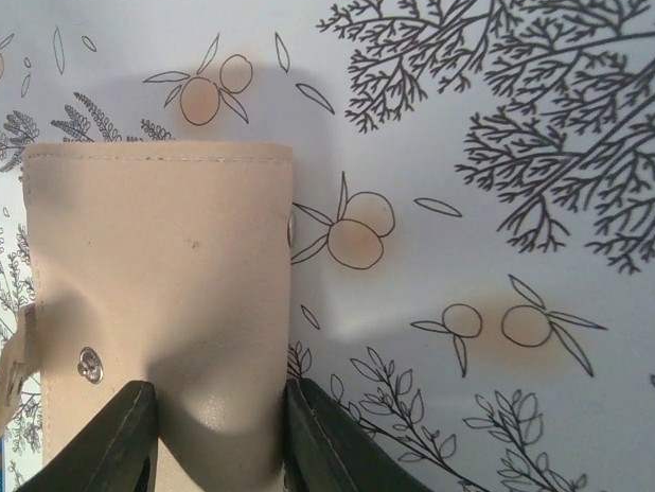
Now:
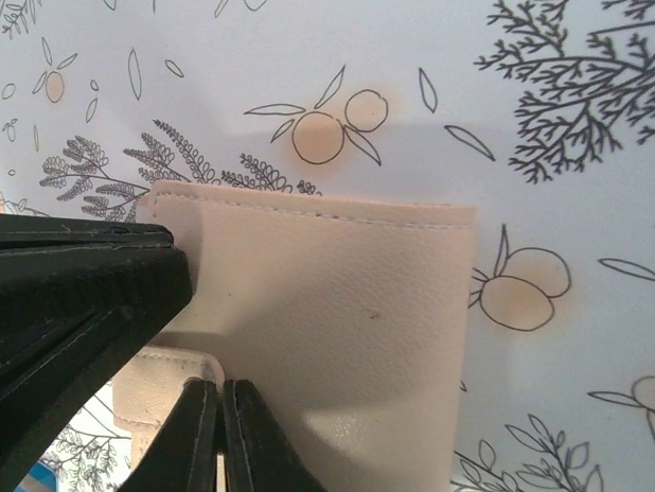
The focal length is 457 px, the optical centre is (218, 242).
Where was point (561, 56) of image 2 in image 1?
[380, 17]
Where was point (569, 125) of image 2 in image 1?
[388, 78]
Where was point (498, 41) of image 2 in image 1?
[333, 6]
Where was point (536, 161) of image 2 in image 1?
[365, 112]
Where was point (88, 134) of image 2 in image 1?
[23, 108]
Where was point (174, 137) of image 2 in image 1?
[90, 107]
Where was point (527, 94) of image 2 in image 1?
[356, 52]
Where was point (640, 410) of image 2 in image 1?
[449, 336]
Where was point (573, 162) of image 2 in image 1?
[393, 112]
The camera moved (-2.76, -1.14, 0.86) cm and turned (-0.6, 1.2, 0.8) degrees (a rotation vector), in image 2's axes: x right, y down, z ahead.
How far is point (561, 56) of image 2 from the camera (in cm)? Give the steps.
In image 1: (380, 17)
Lens distortion: small
Corrected for the turn = (380, 17) rotated by (0.6, -1.2, -0.8) degrees = (367, 10)
Shift in x = 367 - 561 = -194 px
Pixels from centre = 367 - 218 = 149 px
Depth = (focal length * move right - pixels from centre * move ahead) / shift = (457 * (-2.76) - 149 * 0.86) / (-194) = (-1261.32 - 128.14) / (-194) = -1389.46 / (-194) = 7.2 cm
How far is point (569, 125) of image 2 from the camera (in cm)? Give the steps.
In image 1: (388, 78)
Lens distortion: small
Corrected for the turn = (388, 78) rotated by (0.6, -1.2, -0.8) degrees = (375, 72)
Shift in x = 375 - 569 = -194 px
Pixels from centre = 375 - 218 = 157 px
Depth = (focal length * move right - pixels from centre * move ahead) / shift = (457 * (-2.76) - 157 * 0.86) / (-194) = (-1261.32 - 135.02) / (-194) = -1396.34 / (-194) = 7.2 cm
